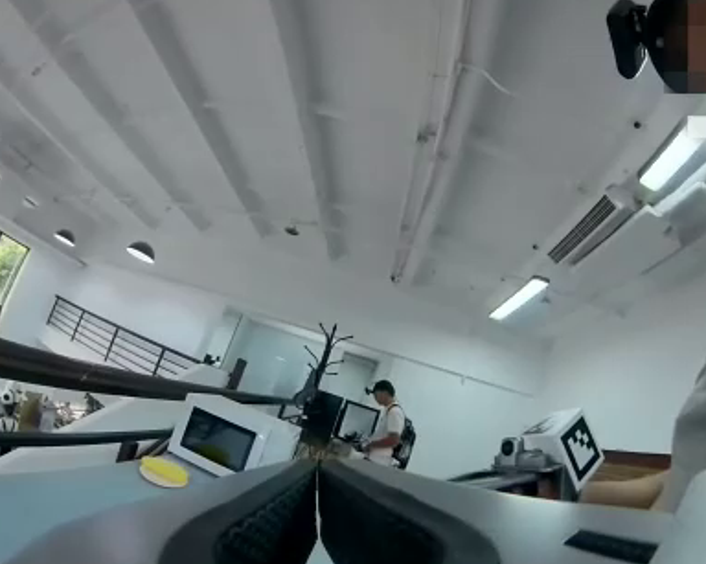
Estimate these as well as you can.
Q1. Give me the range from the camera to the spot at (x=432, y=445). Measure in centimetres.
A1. 381.7 centimetres from the camera.

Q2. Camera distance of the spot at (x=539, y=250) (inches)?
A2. 118.5 inches.

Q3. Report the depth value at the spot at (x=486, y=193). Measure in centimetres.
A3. Depth: 279.9 centimetres.

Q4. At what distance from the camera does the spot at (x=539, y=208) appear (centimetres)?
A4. 264.2 centimetres, roughly.

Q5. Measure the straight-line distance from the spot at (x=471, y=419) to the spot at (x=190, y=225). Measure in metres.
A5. Just about 6.363 metres.

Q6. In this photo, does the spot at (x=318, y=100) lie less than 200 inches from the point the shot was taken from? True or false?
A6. true

